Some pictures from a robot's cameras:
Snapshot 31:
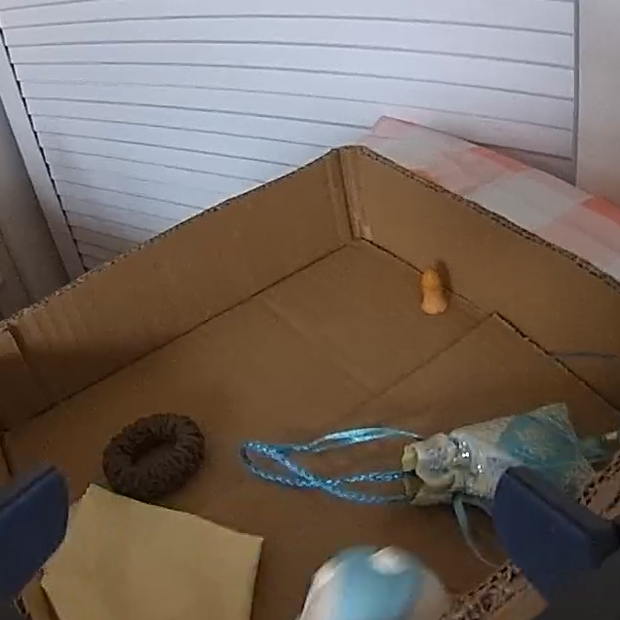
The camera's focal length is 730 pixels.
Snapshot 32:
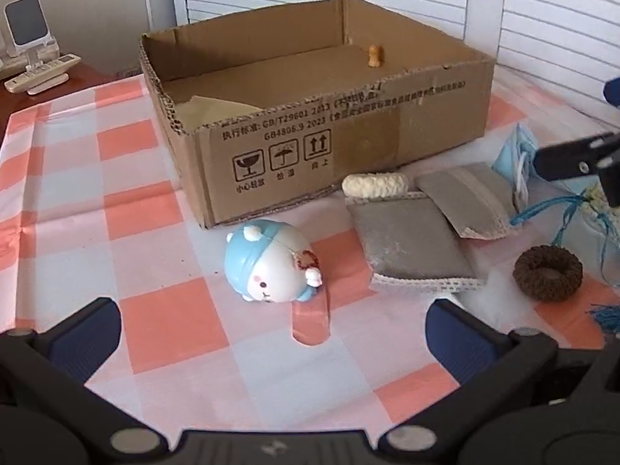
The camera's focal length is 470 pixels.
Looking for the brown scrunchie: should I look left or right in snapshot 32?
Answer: right
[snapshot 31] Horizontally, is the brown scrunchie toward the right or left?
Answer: left
